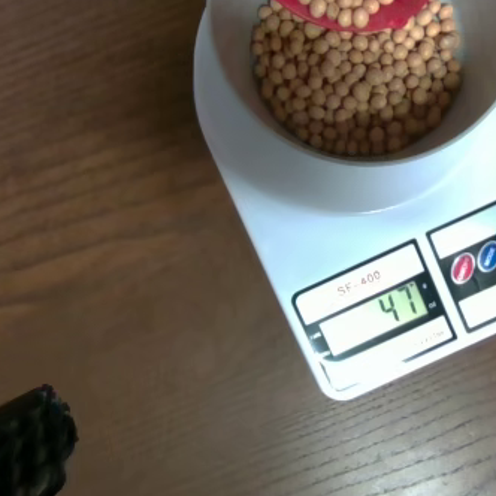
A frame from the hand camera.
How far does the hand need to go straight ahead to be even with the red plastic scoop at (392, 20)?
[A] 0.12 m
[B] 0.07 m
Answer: A
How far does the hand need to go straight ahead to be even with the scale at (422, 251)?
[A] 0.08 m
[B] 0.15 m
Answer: B
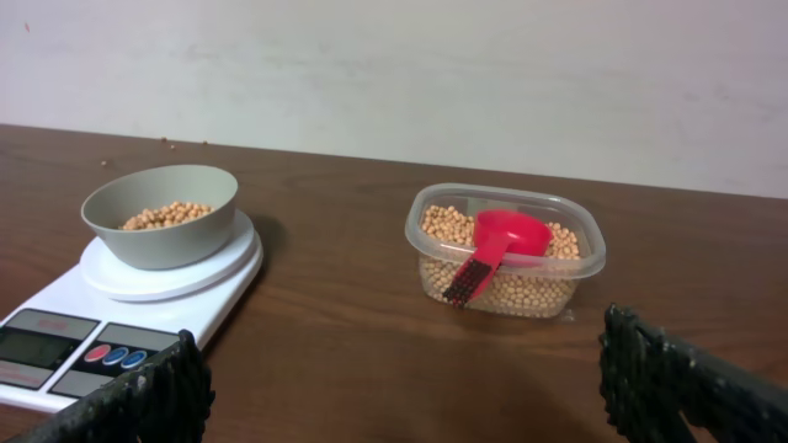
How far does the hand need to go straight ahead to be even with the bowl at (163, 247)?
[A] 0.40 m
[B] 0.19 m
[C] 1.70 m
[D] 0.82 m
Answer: B
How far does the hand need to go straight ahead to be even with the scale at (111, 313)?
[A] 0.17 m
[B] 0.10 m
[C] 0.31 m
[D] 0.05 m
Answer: A
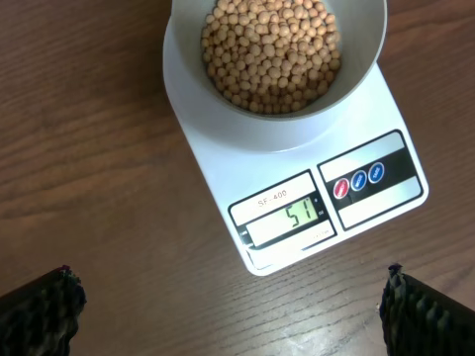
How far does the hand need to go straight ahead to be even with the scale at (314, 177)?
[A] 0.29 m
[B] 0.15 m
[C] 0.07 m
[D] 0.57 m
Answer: B
